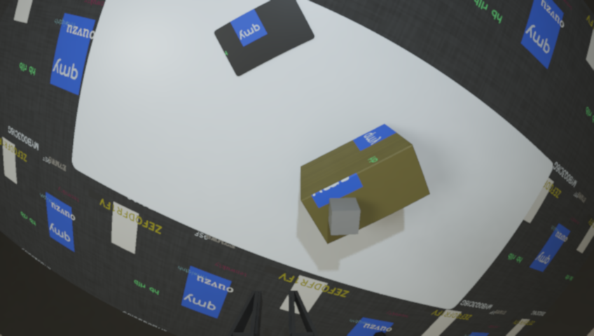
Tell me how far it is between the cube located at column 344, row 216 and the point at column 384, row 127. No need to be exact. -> 115 millimetres
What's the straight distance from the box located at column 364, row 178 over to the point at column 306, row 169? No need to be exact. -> 77 millimetres
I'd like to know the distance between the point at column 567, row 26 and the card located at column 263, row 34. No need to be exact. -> 409 millimetres
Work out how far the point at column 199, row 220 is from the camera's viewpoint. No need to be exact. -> 324 millimetres
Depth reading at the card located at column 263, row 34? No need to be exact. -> 251 millimetres
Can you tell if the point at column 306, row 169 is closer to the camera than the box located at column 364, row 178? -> no
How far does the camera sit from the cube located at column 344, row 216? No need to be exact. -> 204 millimetres
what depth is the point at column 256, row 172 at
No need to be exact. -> 302 millimetres
